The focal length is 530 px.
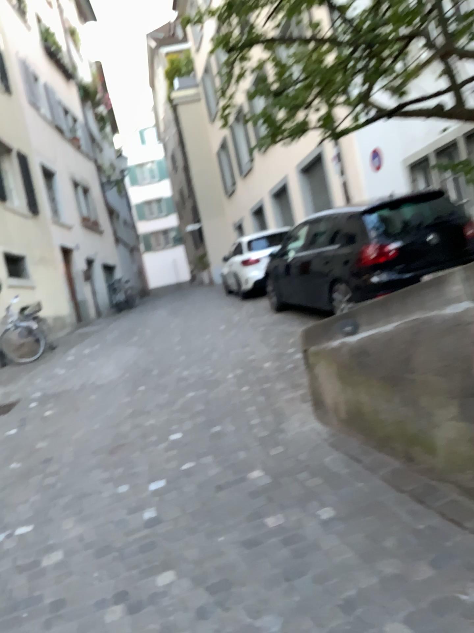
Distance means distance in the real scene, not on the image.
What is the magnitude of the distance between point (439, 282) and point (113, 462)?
237cm

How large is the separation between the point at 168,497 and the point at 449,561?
1.49m

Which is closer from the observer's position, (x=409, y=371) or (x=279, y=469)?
(x=409, y=371)

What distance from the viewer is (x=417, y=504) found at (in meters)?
2.36

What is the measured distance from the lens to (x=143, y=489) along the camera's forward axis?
10.00ft

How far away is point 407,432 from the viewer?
268 centimetres

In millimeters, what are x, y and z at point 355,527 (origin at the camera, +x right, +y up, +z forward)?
(516, -935, 2289)

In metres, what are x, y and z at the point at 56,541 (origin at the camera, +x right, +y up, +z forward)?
(-0.92, -1.18, 2.71)

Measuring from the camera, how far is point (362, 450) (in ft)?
9.59

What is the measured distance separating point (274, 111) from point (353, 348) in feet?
5.36

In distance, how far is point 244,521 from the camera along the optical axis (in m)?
2.51

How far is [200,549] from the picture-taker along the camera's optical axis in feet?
7.81

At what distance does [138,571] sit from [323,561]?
0.82 m

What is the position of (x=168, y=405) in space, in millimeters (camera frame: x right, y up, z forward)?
(-573, -807, 4473)

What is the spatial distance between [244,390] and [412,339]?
204 centimetres

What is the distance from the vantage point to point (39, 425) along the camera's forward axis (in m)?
4.68

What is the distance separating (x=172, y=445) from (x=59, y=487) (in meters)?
0.76

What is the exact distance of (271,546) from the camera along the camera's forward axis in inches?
89.9

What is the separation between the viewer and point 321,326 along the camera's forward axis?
10.9ft
